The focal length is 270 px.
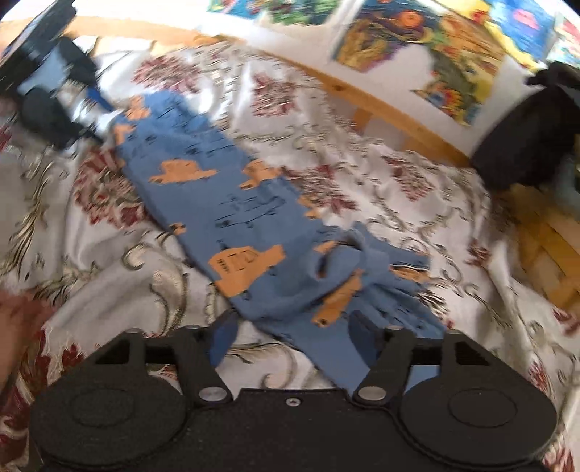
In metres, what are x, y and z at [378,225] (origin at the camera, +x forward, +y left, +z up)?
(0.428, -0.138, 0.042)

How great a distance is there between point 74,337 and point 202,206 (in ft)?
0.631

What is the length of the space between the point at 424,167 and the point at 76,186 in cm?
76.6

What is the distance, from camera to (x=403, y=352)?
0.244ft

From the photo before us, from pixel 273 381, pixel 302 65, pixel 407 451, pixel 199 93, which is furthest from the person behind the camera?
pixel 302 65

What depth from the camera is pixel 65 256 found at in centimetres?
15.8

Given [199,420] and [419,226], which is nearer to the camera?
[199,420]

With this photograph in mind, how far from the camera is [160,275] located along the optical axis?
0.179 m

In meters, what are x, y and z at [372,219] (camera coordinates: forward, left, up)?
(0.438, -0.131, 0.053)

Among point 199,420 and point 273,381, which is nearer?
point 199,420

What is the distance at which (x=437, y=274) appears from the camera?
381mm

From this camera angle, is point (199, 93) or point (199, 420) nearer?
point (199, 420)

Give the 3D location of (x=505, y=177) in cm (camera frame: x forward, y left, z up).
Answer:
(48.6, -50.7, 17.7)

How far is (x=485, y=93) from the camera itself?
0.641 metres

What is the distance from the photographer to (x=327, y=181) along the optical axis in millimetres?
523

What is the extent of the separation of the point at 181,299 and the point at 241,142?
0.385 meters

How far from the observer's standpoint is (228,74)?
529 mm

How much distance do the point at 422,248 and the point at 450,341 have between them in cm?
39.8

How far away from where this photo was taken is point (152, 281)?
17.3cm

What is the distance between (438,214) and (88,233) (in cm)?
59.3

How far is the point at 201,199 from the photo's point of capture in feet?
0.951

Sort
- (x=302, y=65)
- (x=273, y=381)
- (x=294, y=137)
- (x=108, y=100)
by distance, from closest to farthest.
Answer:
(x=273, y=381)
(x=108, y=100)
(x=294, y=137)
(x=302, y=65)

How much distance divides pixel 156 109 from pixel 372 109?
2.164 feet
